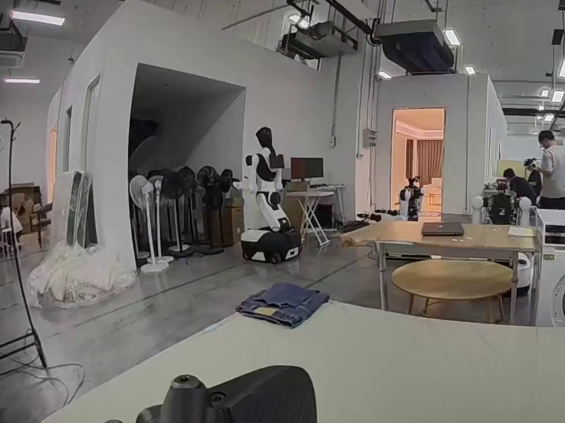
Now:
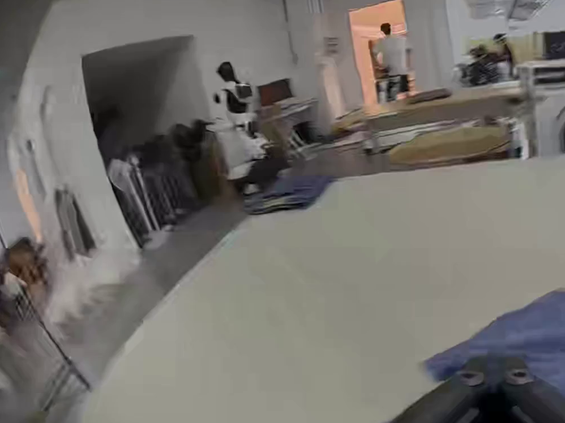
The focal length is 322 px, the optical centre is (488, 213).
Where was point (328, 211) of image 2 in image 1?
[312, 337]
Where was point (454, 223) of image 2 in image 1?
[424, 400]
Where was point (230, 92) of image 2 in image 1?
[262, 158]
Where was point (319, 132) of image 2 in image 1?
[339, 219]
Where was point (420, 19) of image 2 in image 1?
[459, 131]
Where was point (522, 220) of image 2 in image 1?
[490, 413]
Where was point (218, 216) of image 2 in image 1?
[221, 269]
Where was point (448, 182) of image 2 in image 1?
[433, 341]
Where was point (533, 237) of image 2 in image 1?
out of view
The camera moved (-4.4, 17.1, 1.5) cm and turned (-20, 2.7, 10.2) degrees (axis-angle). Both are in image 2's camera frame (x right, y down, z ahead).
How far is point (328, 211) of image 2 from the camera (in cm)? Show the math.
Match in image 1: (312, 337)
Lens distortion: too large to triangulate
Depth: about 84.0 cm
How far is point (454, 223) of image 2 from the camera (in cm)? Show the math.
Match in image 1: (424, 400)
Lens distortion: too large to triangulate
Depth: about 70.1 cm
